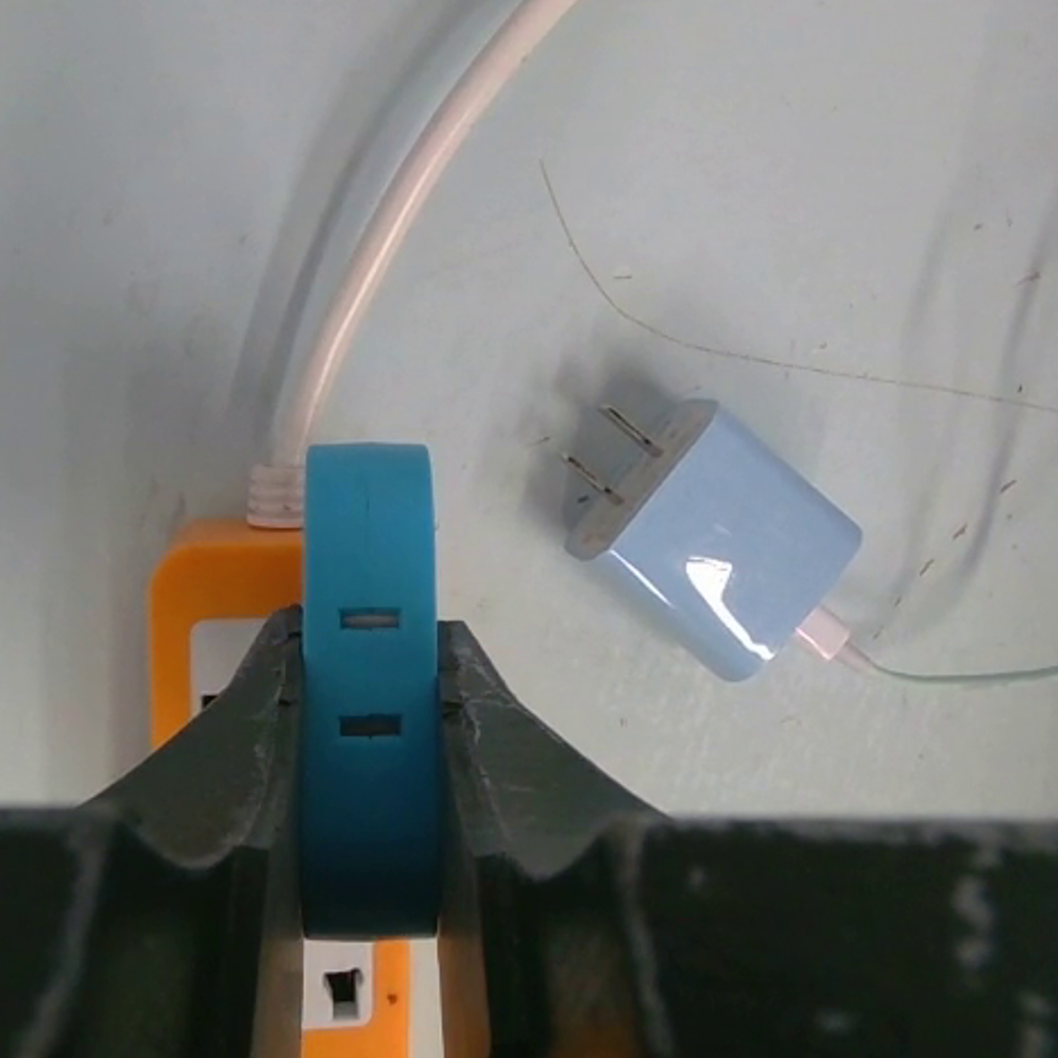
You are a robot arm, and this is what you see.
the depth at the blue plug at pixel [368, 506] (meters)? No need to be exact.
approx. 0.12 meters

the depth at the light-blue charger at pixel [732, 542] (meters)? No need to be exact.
approx. 0.19 meters

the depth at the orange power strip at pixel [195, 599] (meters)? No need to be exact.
approx. 0.17 meters

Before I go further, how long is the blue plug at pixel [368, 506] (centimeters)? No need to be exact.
approx. 6 centimeters

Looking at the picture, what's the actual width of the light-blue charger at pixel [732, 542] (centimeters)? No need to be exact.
approx. 4 centimeters

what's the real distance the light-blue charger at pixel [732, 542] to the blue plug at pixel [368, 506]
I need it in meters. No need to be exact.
approx. 0.10 meters

